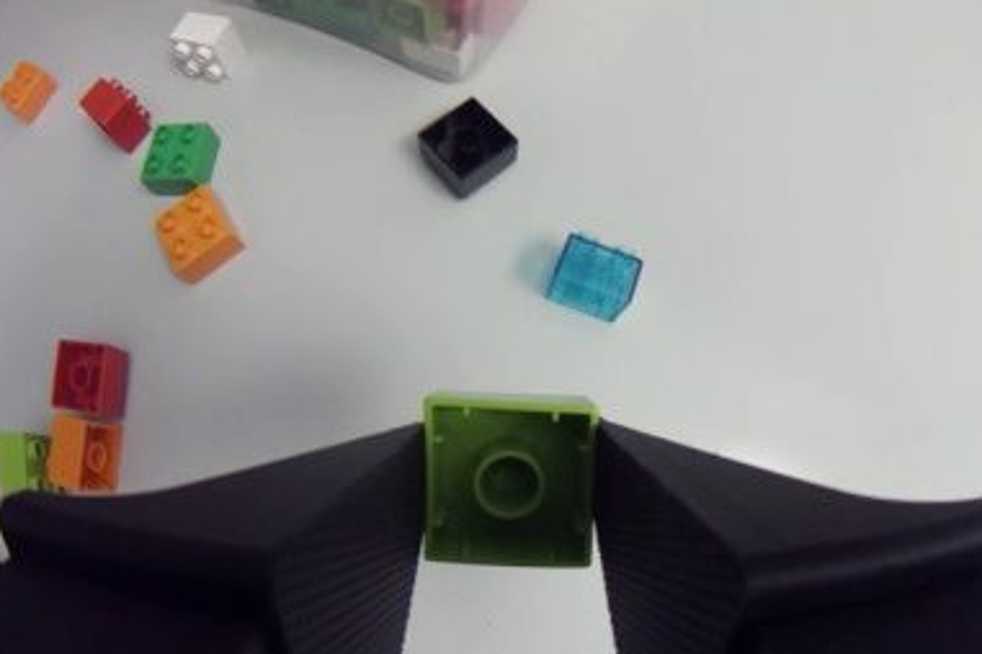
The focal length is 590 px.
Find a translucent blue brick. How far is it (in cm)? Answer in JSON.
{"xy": [596, 274], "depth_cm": 22.4}
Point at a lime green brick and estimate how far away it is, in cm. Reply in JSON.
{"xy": [509, 441], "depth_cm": 9.8}
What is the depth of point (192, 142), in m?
0.24
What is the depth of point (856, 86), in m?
0.30
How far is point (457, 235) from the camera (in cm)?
25.7
